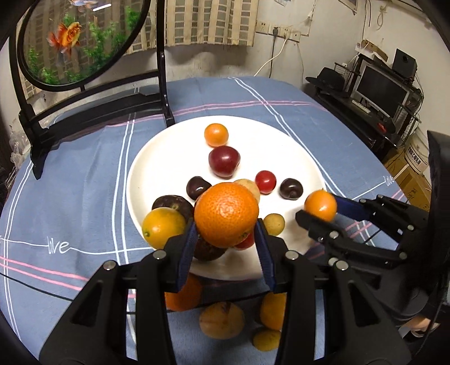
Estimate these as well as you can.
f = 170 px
From this vantage point, how far off is the yellow-orange citrus @ [163, 228]?
Answer:
The yellow-orange citrus @ [163, 228] has a depth from the camera of 12.2 cm.
Estimate depth: the white plate @ [169, 146].
Answer:
The white plate @ [169, 146] appears at a camera distance of 24.8 cm.
Give me the depth of the blue checked cloth @ [85, 174].
Answer:
Judging by eye, the blue checked cloth @ [85, 174] is 21.6 cm from the camera.
Could you check which is nearer to the camera, the point at [368, 204] or the point at [314, 120]?
Answer:
Of the point at [368, 204] and the point at [314, 120], the one in front from the camera's view is the point at [368, 204].
